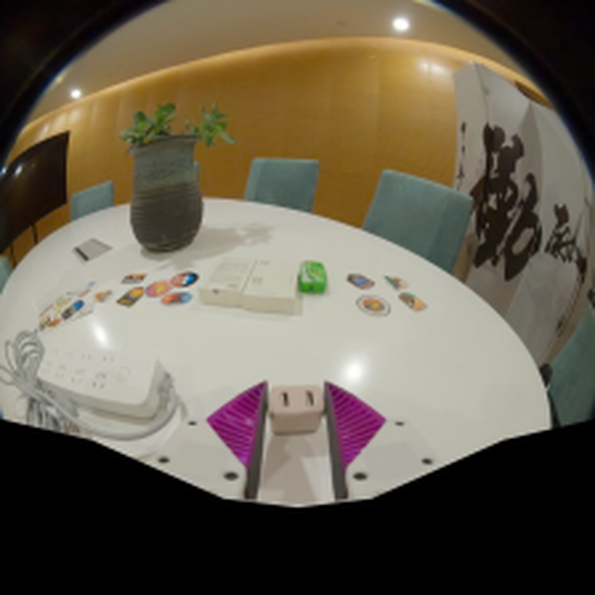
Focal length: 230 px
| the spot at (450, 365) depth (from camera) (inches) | 10 |
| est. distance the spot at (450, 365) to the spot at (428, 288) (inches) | 9 |
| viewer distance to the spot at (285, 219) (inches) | 30 |
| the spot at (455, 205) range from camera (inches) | 28 |
